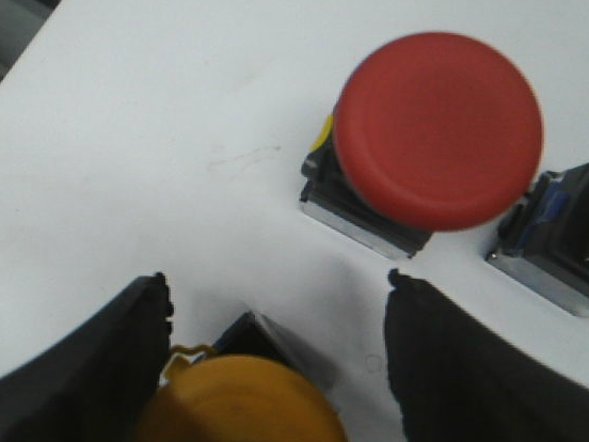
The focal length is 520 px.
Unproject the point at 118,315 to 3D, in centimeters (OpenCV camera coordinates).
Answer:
(-3.3, 1.8, 9.9)

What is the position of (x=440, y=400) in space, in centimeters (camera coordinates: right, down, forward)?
(2.5, 3.1, 9.5)

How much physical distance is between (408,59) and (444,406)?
2.45 inches

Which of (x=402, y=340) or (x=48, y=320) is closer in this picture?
(x=402, y=340)

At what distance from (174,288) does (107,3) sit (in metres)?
0.099

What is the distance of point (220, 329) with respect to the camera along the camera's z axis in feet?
0.530

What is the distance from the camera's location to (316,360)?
0.163 m

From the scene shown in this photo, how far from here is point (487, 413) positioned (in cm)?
7.9

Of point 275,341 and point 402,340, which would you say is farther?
point 275,341

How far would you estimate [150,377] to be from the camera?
108mm

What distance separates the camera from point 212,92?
172mm

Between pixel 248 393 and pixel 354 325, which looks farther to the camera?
pixel 354 325

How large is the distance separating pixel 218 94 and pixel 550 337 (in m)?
0.130

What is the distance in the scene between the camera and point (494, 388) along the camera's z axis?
0.079 meters

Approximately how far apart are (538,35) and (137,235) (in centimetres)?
15.1

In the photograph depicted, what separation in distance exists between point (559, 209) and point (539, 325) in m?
0.045

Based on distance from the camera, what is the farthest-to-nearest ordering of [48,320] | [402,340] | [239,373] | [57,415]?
[48,320] > [402,340] > [239,373] > [57,415]

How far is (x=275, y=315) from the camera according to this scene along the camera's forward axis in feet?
0.537

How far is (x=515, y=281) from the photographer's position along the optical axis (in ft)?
0.557

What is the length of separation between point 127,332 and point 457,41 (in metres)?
0.082

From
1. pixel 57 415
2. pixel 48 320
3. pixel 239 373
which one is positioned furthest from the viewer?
pixel 48 320

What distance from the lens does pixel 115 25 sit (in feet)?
0.569

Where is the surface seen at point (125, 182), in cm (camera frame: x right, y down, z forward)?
(-5.4, -1.3, 16.6)
